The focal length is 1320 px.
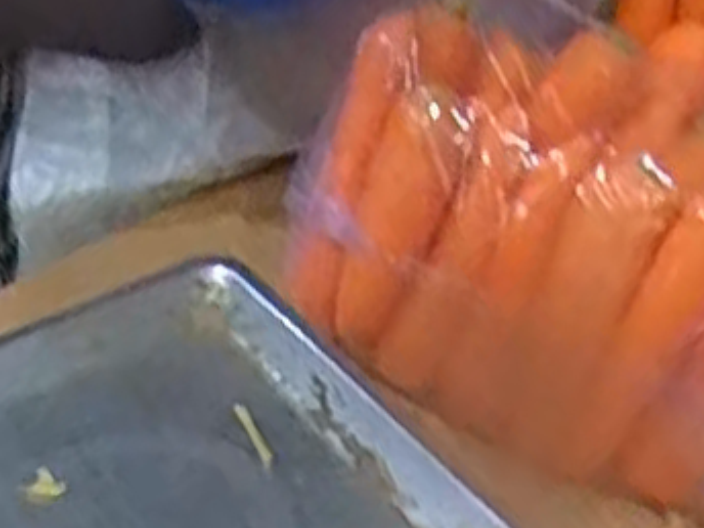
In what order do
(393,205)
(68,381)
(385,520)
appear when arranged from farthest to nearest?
(393,205), (68,381), (385,520)

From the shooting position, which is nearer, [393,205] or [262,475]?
[262,475]

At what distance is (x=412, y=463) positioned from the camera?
514mm

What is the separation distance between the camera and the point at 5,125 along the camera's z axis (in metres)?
0.826

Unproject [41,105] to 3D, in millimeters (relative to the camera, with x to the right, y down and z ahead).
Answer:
(-181, -93, 782)

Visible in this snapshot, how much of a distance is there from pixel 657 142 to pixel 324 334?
0.192 meters

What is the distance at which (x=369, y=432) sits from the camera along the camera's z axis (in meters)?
0.526

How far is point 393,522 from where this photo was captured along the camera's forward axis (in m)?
0.492

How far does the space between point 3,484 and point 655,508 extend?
28.0 centimetres

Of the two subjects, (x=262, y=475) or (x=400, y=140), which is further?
(x=400, y=140)

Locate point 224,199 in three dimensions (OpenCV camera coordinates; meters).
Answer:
(-0.077, -0.039, 0.799)

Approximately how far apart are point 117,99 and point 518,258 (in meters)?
0.295

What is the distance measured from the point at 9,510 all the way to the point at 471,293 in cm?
23.1

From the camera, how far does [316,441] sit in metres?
0.526

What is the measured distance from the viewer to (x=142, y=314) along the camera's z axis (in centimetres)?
57.4

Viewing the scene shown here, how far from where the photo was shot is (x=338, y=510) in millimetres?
500

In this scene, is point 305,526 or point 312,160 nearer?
point 305,526

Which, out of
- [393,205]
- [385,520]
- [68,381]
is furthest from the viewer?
[393,205]

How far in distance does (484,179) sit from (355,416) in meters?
0.122

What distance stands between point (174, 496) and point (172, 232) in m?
0.309

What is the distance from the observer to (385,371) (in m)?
0.665

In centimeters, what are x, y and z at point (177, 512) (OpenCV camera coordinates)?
(-6.6, 9.5, 50.5)

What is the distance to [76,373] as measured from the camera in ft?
1.824
